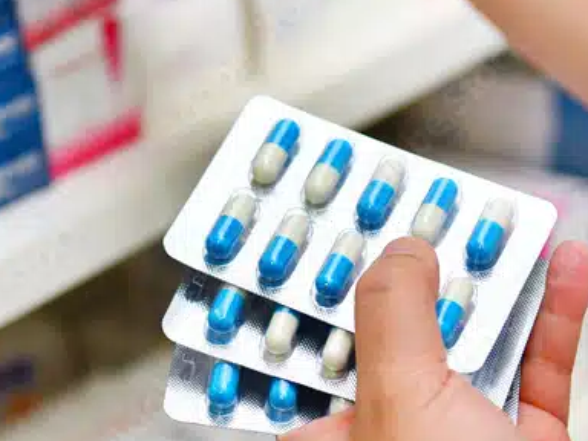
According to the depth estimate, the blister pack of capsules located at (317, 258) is 78 cm from the camera.
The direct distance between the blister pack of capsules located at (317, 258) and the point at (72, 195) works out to 21 cm.
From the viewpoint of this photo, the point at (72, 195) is 98 cm away.
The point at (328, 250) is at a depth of 79 cm.
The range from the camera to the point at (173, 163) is 100 cm.
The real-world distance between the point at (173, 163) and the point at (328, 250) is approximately 22 cm.
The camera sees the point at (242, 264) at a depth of 78 cm.
